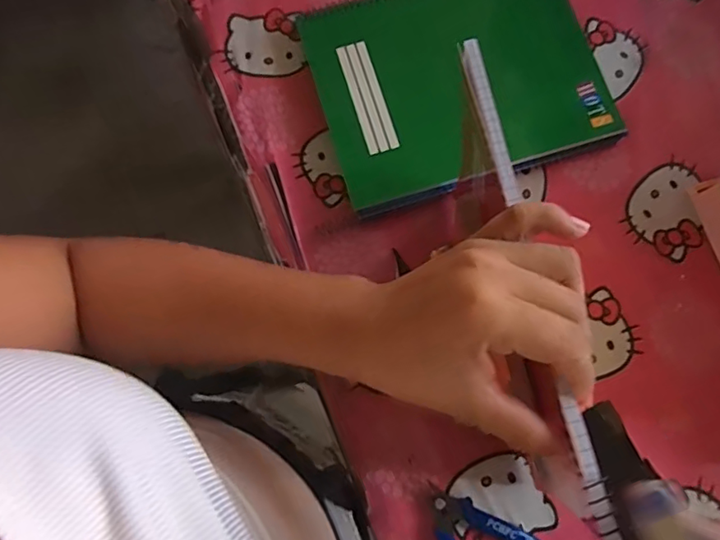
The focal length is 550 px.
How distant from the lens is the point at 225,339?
0.926 ft

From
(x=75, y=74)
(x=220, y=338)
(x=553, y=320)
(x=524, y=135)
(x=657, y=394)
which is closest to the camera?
(x=553, y=320)

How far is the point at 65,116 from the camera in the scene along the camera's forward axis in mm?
1943

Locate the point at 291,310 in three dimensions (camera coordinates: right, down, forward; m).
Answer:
(-0.032, 0.020, 0.269)

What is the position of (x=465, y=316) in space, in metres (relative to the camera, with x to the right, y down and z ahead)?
(0.042, 0.019, 0.212)

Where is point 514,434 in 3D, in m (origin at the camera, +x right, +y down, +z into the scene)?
(0.068, 0.072, 0.231)

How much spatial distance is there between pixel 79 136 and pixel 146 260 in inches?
73.30

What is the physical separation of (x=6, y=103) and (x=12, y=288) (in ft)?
6.33

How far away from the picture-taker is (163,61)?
5.857 feet

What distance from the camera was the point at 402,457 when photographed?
426mm

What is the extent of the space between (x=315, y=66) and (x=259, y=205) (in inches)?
5.76

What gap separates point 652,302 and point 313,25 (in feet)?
1.31

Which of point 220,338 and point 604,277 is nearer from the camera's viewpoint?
point 220,338

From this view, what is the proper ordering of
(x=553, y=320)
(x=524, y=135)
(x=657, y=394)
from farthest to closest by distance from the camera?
(x=524, y=135)
(x=657, y=394)
(x=553, y=320)

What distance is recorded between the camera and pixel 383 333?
0.24m

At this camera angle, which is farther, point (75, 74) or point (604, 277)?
point (75, 74)

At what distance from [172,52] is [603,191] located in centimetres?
155.6

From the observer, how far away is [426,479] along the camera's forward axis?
418mm

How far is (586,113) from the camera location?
47.0 centimetres

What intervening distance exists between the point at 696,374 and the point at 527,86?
0.28 meters

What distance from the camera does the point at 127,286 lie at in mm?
307

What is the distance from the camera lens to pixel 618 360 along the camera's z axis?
427 millimetres
